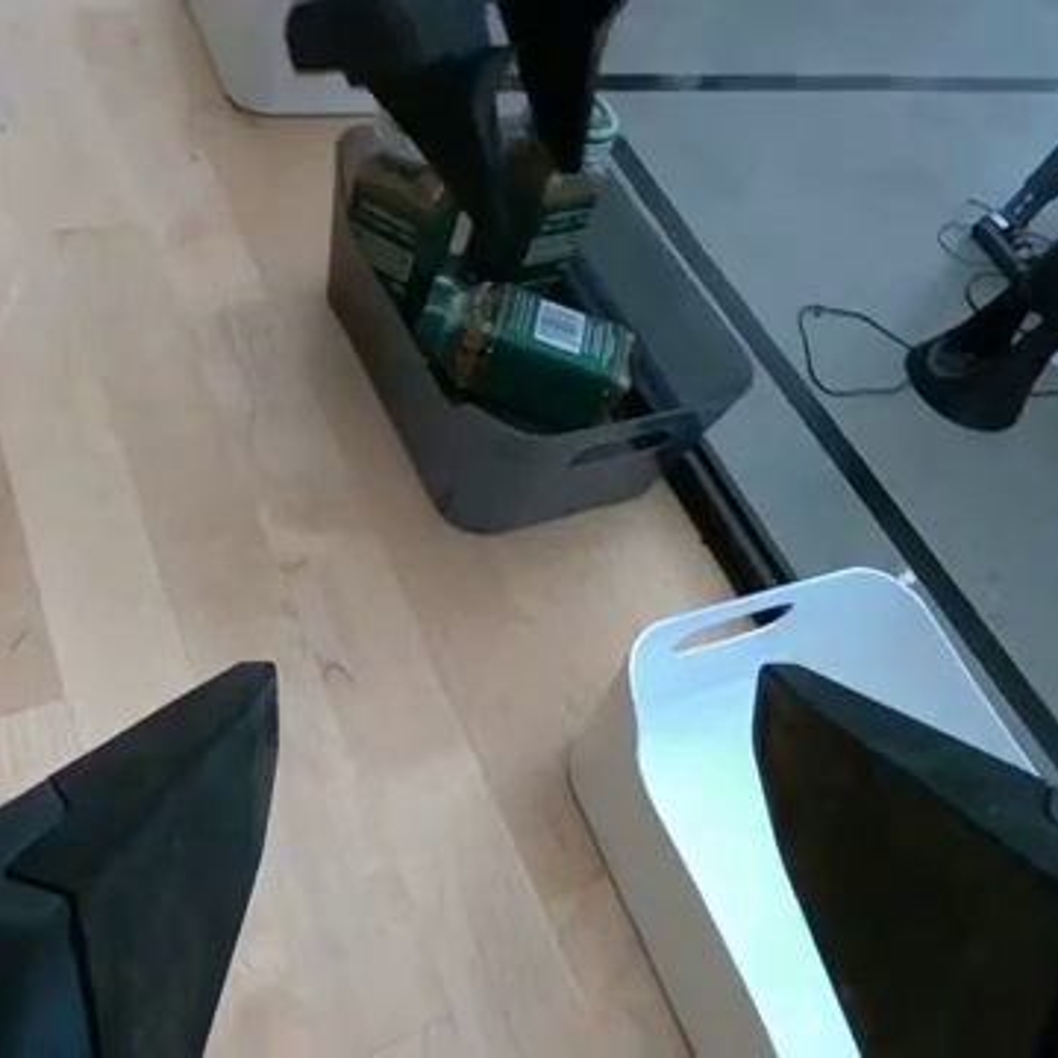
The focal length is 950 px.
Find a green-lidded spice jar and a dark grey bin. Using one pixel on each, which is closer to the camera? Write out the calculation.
Green-lidded spice jar: pixel (533, 357), depth: about 44.3 cm
Dark grey bin: pixel (509, 480), depth: about 40.2 cm
Compare the depths: 40.2 < 44.3
Closer: dark grey bin
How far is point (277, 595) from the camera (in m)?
0.392
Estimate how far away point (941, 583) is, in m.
1.680
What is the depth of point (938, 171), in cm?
258.0
